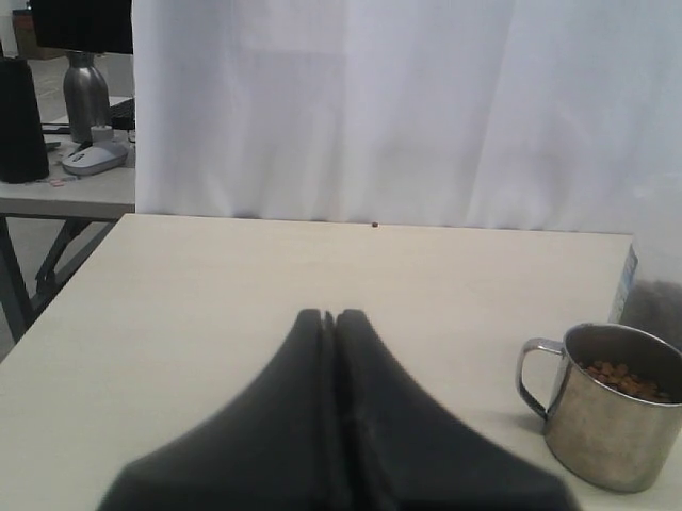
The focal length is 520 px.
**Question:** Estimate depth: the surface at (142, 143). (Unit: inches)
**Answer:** 25.1 inches

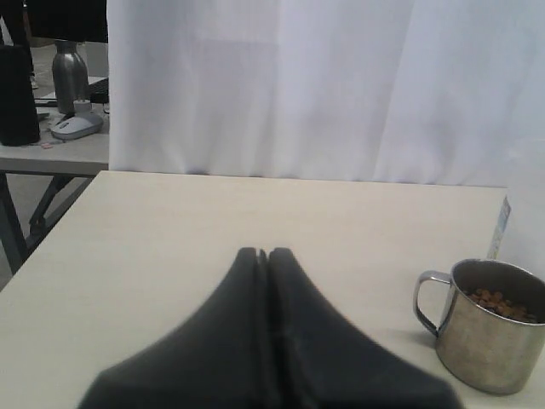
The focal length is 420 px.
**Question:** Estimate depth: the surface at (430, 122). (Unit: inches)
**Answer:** 25.8 inches

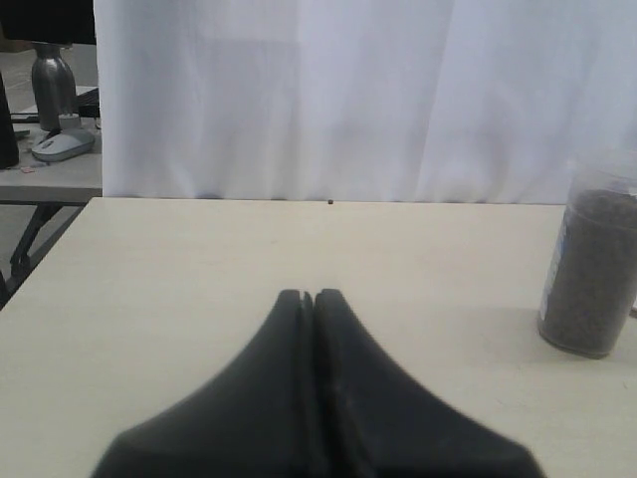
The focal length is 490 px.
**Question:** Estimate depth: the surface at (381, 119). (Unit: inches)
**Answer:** 25.3 inches

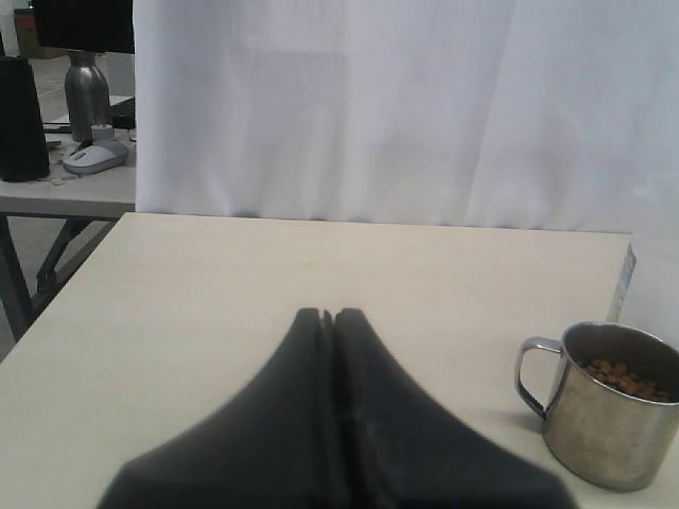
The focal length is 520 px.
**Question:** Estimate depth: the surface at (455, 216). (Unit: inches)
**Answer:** 27.2 inches

